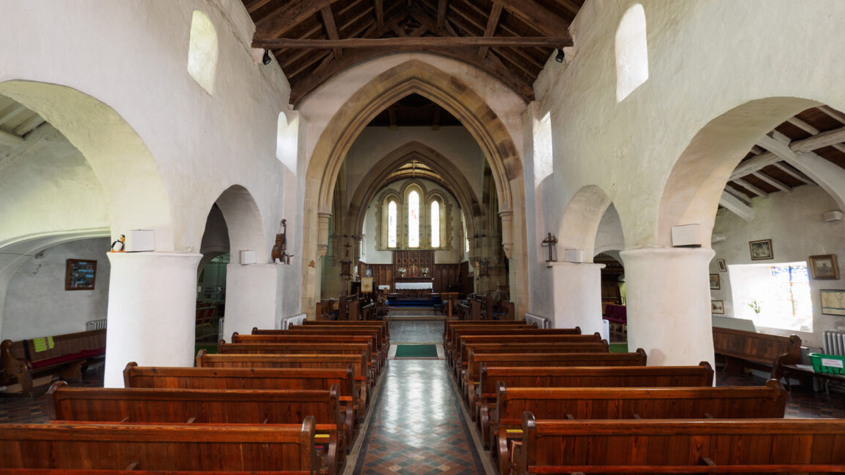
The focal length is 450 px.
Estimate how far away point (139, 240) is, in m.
5.016
